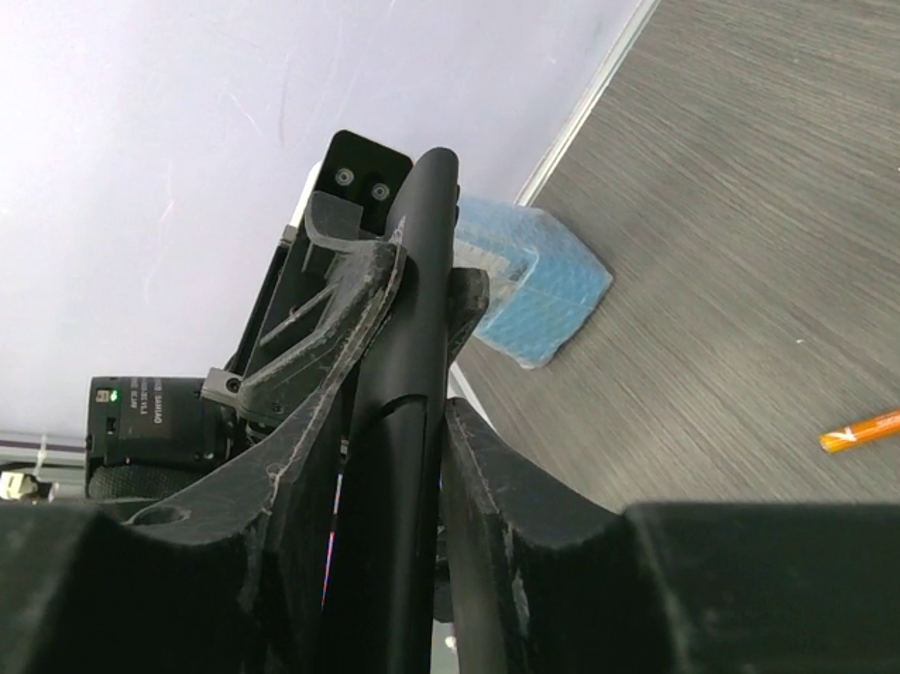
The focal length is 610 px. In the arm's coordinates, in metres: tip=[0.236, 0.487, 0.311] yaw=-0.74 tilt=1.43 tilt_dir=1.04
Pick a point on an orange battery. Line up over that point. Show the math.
Orange battery: pixel (897, 420)
Where the gripper would land: (889, 515)
Gap right in the picture ≈ 0.019 m
Gap up in the picture ≈ 0.042 m
Picture right, in the arm's axes = (cos(yaw), sin(yaw)) = (cos(-0.74), sin(-0.74)) = (0.738, -0.674)
Picture up, in the arm's axes = (-sin(yaw), cos(yaw)) = (0.674, 0.738)
Move = gap right · picture right + gap up · picture up = 0.019 · (0.738, -0.674) + 0.042 · (0.674, 0.738) = (0.042, 0.018) m
New position = tip + move = (0.236, 0.487) + (0.042, 0.018) = (0.278, 0.505) m
Length of the move = √(0.042² + 0.018²) = 0.046 m
Lined up before the move (within 0.02 m)? 0.046 ≥ 0.02, so no
